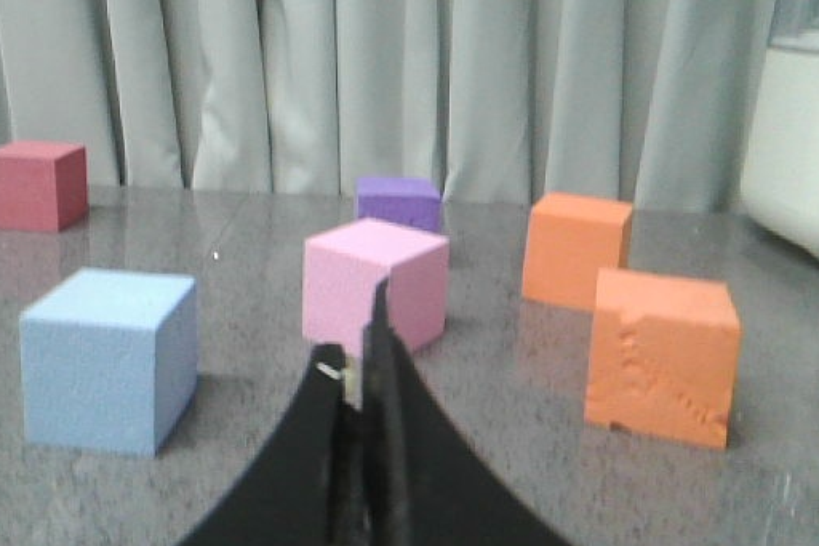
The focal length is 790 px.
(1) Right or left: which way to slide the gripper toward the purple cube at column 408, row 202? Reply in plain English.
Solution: For the purple cube at column 408, row 202, it's right.
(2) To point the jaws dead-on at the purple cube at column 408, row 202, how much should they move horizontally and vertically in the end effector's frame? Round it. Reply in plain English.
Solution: The gripper should go 4 centimetres to the right and 14 centimetres down.
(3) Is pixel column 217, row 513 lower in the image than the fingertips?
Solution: Yes.
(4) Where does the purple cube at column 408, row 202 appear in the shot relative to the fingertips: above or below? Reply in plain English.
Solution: The purple cube at column 408, row 202 appears above the fingertips in the shot.
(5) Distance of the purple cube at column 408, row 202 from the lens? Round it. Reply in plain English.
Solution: 56 centimetres or so.
